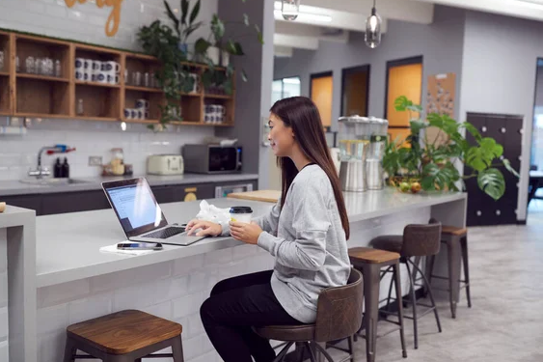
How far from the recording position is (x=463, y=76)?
7.82 meters

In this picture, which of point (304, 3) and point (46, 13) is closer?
point (46, 13)

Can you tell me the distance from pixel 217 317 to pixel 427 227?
2.03 meters

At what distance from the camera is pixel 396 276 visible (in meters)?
3.34

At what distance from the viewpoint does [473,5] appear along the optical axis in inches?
275

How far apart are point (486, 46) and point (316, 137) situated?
6.96 meters

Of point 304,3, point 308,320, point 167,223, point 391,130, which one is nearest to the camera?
point 308,320

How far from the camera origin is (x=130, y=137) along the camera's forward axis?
5519 mm

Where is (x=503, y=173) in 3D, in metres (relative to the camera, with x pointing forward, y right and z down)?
(8.55, 3.65, -0.12)

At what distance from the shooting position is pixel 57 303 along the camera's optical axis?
77.7 inches

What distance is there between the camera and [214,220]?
2.28 meters

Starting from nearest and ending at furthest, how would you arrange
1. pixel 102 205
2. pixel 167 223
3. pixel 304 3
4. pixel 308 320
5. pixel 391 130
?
pixel 308 320 < pixel 167 223 < pixel 102 205 < pixel 304 3 < pixel 391 130

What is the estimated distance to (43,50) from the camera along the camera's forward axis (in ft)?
15.3

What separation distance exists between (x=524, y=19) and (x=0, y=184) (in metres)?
7.87

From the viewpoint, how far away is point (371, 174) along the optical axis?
174 inches

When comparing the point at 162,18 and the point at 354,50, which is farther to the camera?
the point at 354,50

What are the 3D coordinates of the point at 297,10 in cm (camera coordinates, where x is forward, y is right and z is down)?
(321, 15, -101)

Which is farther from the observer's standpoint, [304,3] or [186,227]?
[304,3]

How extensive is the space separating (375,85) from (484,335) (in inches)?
241

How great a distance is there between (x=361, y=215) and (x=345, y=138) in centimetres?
156

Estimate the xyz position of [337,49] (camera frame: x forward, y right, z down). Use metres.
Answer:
(10.24, 1.24, -2.47)

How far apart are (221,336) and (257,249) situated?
0.91 meters

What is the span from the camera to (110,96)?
5.14 metres
